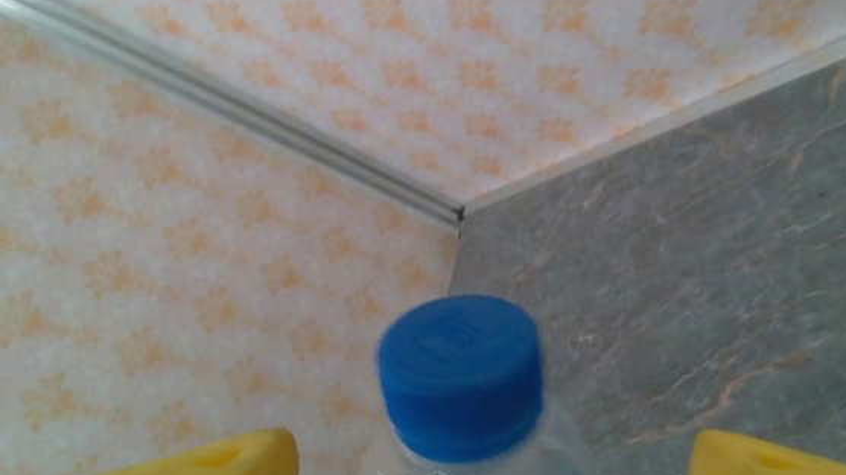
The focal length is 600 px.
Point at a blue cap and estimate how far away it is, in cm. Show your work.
Pixel: (461, 379)
Edges: (381, 385), (541, 373)
Apparent span = √((541 − 381)² + (385 − 373)²) = 160 px
Physical span ≈ 3.0 cm
Depth = focal length × physical span / apparent span = 600 × 3.0 / 160 = 11.2 cm
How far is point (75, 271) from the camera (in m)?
0.653
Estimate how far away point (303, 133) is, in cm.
83.3
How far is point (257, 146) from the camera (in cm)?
81.2
